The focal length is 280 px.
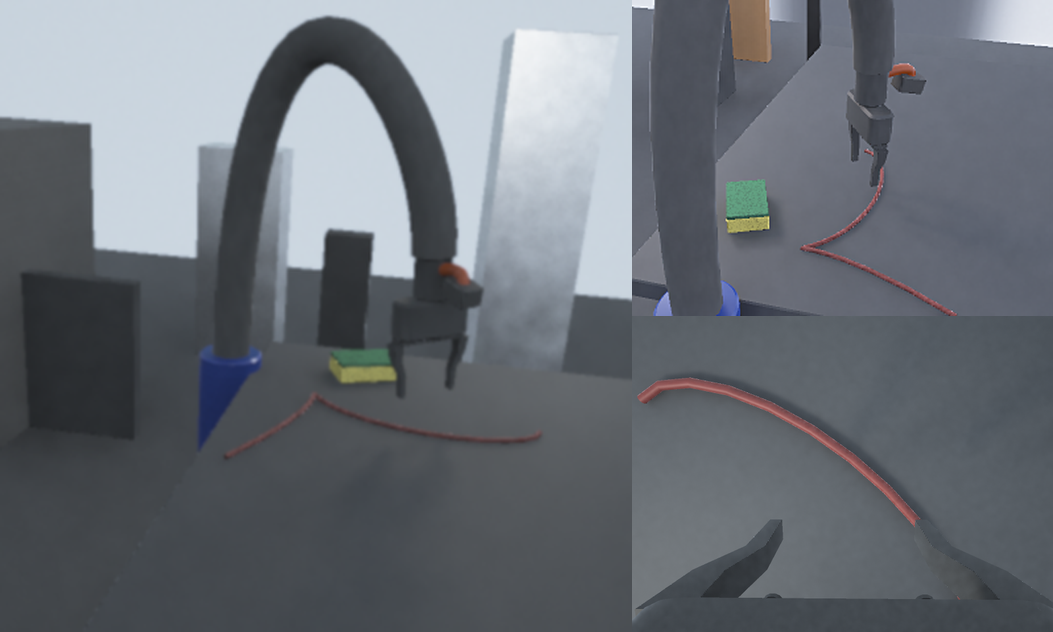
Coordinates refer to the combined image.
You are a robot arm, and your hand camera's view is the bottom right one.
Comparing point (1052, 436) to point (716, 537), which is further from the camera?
point (716, 537)

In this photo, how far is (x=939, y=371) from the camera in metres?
0.165

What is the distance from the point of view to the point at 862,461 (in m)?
0.173

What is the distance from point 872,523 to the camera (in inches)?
7.30

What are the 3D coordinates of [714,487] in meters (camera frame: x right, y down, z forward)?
(-0.087, 0.009, 0.188)

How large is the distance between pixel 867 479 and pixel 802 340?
0.303 feet

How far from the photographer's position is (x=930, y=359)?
0.164 metres

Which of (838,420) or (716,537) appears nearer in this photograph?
(838,420)

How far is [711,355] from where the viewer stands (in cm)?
17.2

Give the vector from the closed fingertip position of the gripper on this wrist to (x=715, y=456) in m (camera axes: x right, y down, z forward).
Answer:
(-0.087, -0.039, 0.046)

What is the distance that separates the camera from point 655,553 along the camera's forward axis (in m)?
0.201

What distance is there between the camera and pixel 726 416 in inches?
7.02

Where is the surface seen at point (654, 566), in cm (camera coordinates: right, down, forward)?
(-13.6, 6.8, 20.3)

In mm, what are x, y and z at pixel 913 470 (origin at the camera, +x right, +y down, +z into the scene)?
(45, -2, 177)

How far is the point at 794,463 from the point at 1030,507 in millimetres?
152

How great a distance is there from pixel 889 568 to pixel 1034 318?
17.3cm

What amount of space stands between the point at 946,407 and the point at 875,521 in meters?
0.084

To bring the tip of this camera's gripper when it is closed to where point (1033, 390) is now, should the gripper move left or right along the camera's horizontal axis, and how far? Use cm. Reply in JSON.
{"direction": "right", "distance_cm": 10.9}

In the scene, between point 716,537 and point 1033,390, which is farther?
point 716,537

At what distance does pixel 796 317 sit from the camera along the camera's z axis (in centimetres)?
16.4

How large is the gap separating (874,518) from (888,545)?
21 mm

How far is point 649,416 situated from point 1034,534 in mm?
260

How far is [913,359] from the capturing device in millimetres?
164

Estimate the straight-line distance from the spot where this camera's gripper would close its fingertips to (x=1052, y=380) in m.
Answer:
0.146
